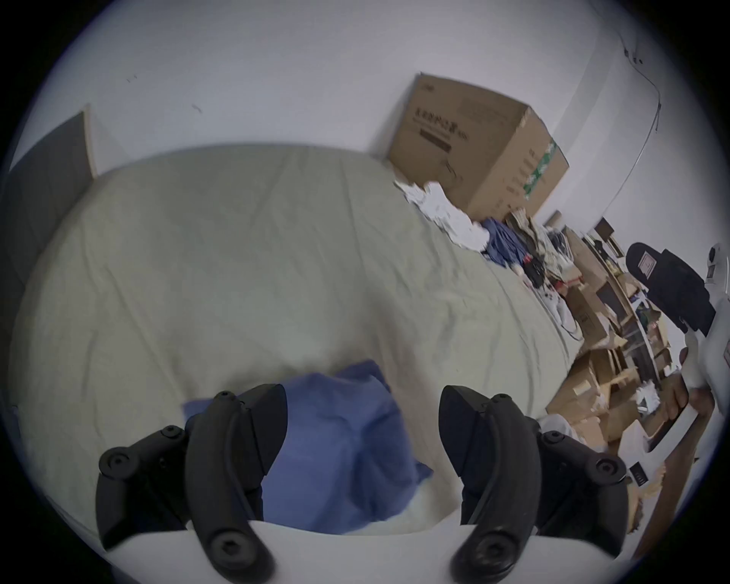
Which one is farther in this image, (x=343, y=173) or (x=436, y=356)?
(x=343, y=173)

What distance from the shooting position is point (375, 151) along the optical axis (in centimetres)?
97.0

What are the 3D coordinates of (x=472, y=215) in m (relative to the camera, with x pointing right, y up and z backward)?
(0.383, 0.277, -0.681)

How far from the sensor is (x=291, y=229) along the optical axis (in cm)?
41.1

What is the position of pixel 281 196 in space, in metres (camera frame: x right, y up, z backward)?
(-0.206, 0.238, -0.475)

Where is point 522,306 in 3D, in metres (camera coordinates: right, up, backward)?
(0.464, -0.040, -0.527)

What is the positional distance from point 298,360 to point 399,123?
1155mm

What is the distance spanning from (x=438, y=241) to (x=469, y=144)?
398 mm

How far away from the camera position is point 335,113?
0.742 m

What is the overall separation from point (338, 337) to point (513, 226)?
859mm

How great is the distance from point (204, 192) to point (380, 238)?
0.464 metres

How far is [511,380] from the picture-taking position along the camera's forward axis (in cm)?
34.9

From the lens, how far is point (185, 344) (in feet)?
0.716

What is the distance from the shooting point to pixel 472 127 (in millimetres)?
537

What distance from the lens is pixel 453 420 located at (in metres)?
0.090

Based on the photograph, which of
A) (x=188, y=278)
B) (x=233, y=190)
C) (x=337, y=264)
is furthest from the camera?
(x=233, y=190)

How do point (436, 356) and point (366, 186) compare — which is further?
point (366, 186)

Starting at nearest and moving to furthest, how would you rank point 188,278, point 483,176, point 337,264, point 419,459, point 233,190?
1. point 419,459
2. point 188,278
3. point 337,264
4. point 233,190
5. point 483,176

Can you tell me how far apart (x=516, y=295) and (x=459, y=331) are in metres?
0.331

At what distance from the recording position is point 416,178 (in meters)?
0.841

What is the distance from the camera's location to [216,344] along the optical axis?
0.776ft

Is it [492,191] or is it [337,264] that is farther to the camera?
[492,191]

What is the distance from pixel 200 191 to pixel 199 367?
0.454 metres
